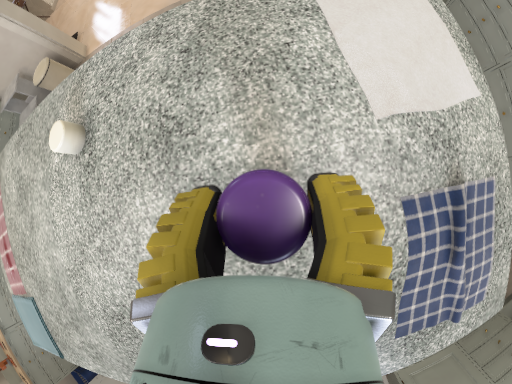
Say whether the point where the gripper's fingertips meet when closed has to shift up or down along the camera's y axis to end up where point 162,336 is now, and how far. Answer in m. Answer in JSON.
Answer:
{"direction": "down", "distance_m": 0.018}

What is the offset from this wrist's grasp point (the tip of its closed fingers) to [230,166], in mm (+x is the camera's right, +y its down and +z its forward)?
(-37, -43, 152)

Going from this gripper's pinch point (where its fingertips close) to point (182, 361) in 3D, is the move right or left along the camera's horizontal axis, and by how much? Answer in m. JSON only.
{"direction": "left", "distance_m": 0.018}

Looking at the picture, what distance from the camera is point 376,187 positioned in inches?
9.71

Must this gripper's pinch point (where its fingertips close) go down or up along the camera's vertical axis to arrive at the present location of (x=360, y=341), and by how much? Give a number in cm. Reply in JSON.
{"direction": "down", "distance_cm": 2.0}

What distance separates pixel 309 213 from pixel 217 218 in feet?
0.141

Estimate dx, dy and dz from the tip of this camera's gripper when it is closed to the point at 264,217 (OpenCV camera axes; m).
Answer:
(-0.001, 0.000, -0.018)

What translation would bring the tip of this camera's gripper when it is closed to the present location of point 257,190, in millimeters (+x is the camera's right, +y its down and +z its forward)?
(-5, -12, -18)

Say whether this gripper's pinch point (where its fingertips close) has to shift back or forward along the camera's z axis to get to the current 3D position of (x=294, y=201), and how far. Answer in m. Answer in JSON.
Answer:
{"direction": "back", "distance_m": 0.021}

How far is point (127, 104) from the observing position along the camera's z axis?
0.942 feet

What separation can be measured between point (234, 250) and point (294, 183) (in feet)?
0.138

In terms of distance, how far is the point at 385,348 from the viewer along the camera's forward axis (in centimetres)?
25.0

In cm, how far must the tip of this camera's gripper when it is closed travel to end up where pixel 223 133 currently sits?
17.9

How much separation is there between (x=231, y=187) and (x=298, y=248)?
0.042m

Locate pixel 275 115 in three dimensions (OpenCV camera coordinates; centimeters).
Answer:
(2.4, -9.3, 25.9)

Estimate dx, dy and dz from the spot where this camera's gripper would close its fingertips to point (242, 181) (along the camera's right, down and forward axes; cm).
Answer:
(-1.1, -1.6, -1.7)

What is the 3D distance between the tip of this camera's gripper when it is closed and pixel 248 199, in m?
0.021

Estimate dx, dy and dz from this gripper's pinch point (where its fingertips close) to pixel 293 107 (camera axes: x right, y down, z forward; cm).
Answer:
(4.1, -11.5, 13.8)

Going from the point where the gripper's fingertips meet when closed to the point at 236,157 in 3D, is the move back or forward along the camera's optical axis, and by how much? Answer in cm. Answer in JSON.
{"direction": "forward", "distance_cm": 15.0}

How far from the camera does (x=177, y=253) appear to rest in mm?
78
